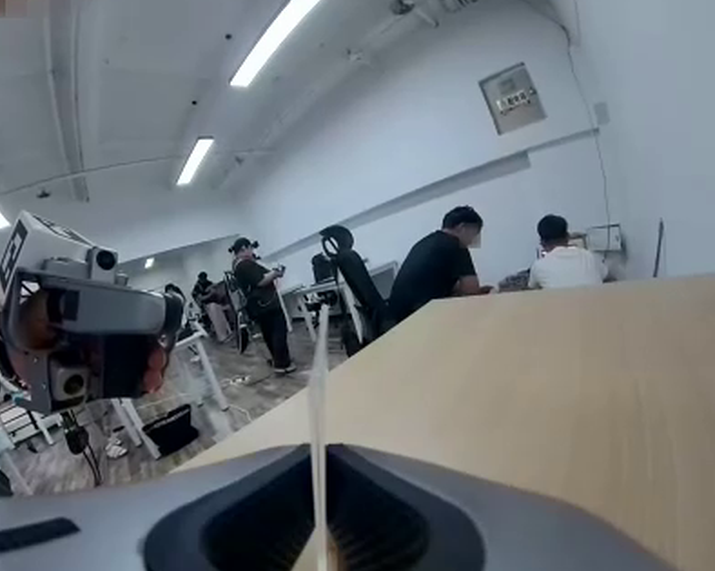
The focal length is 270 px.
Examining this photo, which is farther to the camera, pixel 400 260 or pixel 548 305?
pixel 400 260

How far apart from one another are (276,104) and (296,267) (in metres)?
2.761

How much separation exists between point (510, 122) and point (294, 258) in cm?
391.3

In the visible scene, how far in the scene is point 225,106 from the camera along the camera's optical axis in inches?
120.69

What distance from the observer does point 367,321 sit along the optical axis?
5.195 feet

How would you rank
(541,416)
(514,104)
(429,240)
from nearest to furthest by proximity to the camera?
1. (541,416)
2. (429,240)
3. (514,104)

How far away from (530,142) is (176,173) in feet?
16.798

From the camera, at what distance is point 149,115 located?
2649 mm

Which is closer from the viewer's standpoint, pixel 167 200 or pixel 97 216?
pixel 97 216

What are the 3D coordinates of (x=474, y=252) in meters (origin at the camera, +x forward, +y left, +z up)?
(2.958, -1.285, 0.369)

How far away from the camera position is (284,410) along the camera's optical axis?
475mm

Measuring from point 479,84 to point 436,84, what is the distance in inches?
17.95

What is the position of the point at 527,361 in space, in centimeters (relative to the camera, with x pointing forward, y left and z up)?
(42.0, -28.8, -12.1)

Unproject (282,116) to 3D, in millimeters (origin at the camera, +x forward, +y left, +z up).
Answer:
(3564, 1013, 2450)

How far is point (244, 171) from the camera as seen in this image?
501.9cm

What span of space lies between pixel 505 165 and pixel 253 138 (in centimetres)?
370.8

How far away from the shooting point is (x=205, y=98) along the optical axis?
9.299 ft

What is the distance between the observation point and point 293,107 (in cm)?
342.0

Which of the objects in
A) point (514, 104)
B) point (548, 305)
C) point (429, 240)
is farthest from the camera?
point (514, 104)

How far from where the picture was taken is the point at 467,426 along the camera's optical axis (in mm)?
319

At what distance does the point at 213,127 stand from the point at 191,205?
1.969 meters

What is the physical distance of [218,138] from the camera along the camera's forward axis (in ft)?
12.128

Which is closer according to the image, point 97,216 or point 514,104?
point 514,104
